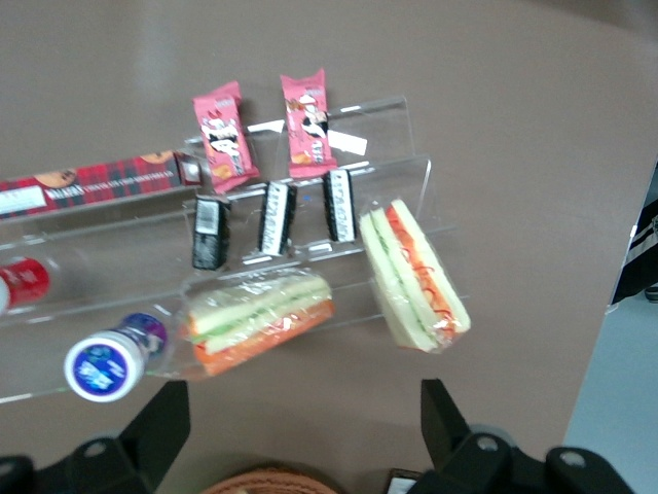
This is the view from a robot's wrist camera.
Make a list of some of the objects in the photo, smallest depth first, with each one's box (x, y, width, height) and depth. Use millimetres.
1. wrapped sandwich: [187, 269, 147, 106]; 309 mm
2. white bottle: [64, 313, 104, 89]; 317 mm
3. wrapped sandwich: [360, 200, 111, 152]; 318 mm
4. black wrapped snack: [258, 181, 39, 74]; 398 mm
5. black wrapped snack: [192, 197, 38, 74]; 399 mm
6. black wrapped snack: [323, 169, 34, 73]; 400 mm
7. red bottle: [0, 257, 50, 58]; 411 mm
8. red plaid cookie box: [0, 151, 183, 68]; 419 mm
9. pink snack packet: [281, 69, 56, 109]; 463 mm
10. pink snack packet: [193, 81, 66, 112]; 467 mm
11. clear acrylic display stand: [0, 98, 460, 305]; 532 mm

